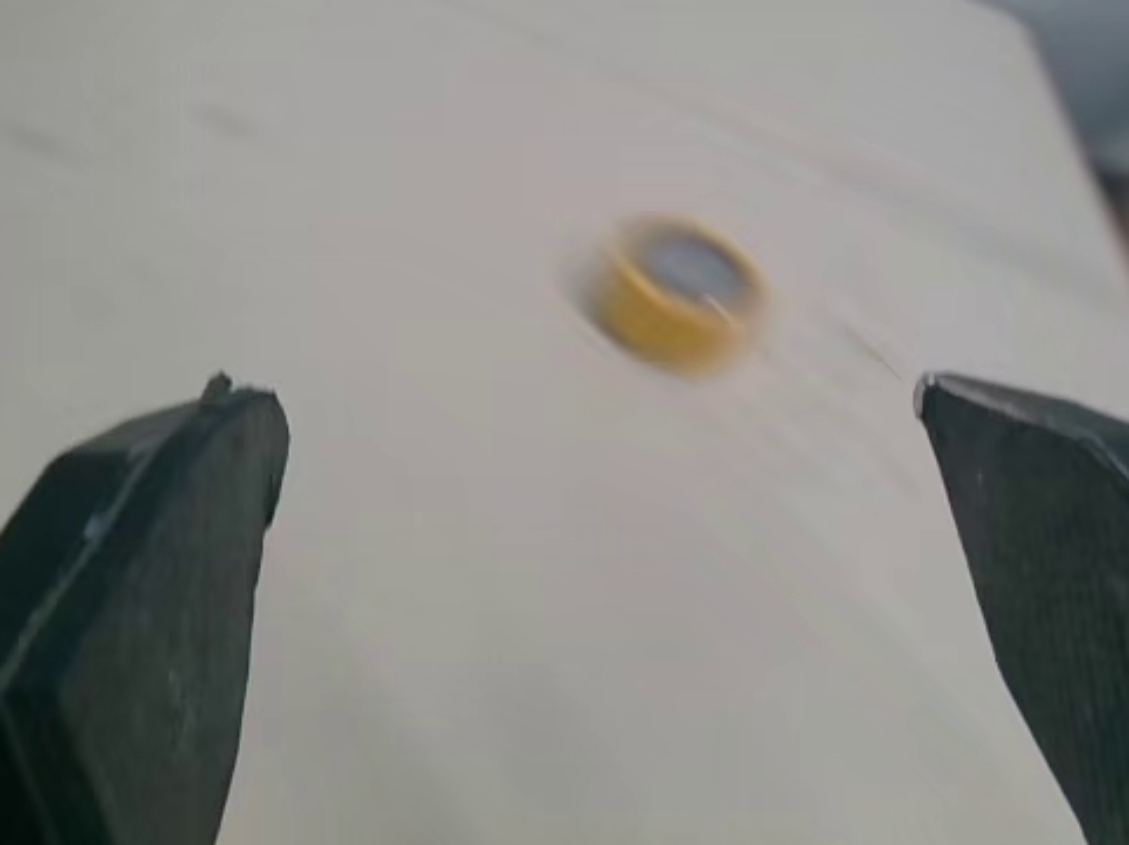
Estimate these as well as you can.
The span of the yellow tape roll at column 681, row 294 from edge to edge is 4.4cm.
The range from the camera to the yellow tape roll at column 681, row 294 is 26.3cm.
